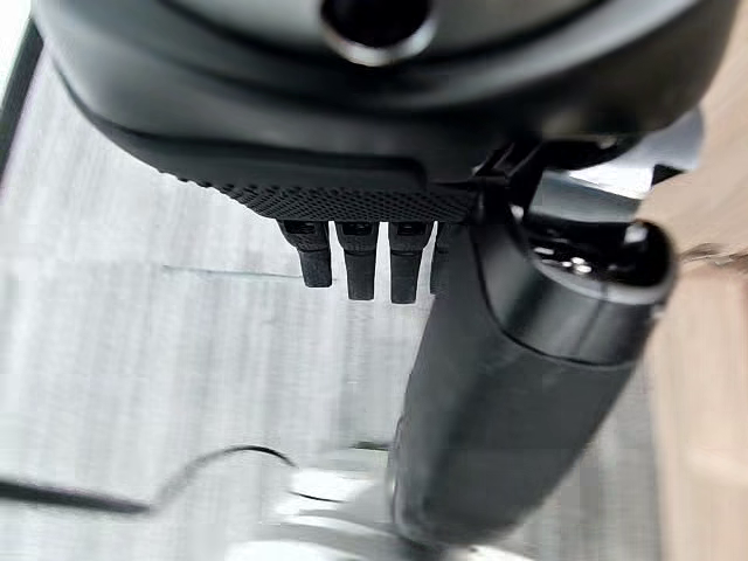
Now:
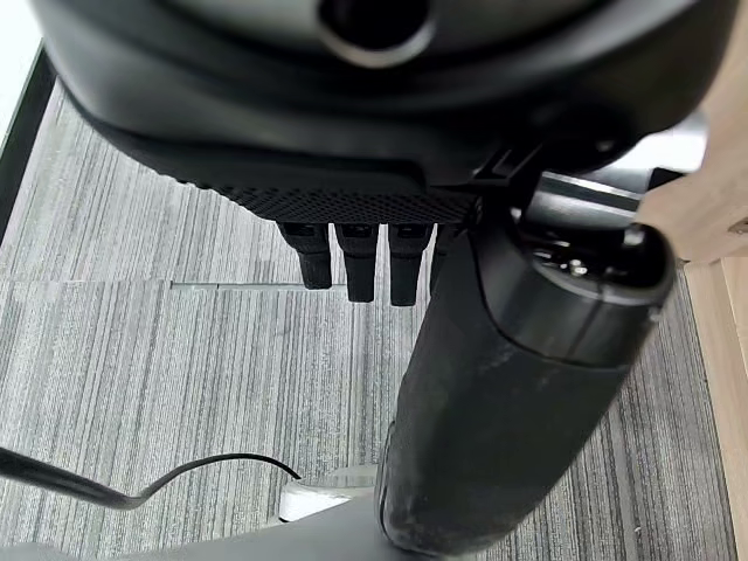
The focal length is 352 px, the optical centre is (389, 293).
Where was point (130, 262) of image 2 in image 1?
[123, 243]
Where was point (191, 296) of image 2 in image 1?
[183, 280]
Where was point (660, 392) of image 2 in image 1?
hidden
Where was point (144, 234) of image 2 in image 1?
[137, 216]
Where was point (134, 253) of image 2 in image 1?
[128, 234]
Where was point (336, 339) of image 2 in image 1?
[320, 330]
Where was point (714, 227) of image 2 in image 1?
hidden
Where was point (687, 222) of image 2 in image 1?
hidden
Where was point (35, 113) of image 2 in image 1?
[25, 83]
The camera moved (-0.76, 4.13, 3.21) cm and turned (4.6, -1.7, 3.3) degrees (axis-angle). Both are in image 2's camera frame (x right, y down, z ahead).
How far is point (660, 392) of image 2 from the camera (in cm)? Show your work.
In image 1: hidden, so can't triangulate
Estimated depth: about 46.5 cm
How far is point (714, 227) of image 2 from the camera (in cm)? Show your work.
In image 1: hidden, so can't triangulate
Estimated depth: about 42.3 cm
